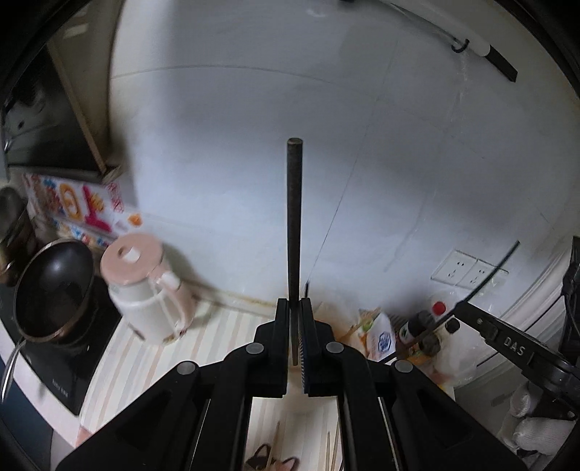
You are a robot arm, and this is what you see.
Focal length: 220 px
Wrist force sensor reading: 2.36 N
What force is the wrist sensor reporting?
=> 2.36 N
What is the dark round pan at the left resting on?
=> The black stove
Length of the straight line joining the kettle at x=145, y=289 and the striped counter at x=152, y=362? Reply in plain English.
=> It comes to 0.214 m.
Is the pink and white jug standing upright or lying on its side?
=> It is standing upright.
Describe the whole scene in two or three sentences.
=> A black gripper reaches over a kitchen counter with a striped surface, in front of a plain pale wall. A dark pan sits on a black stove at the left, with a pink and white jug nearby. Bottles and wall sockets are at the right, along with part of another robotic arm.
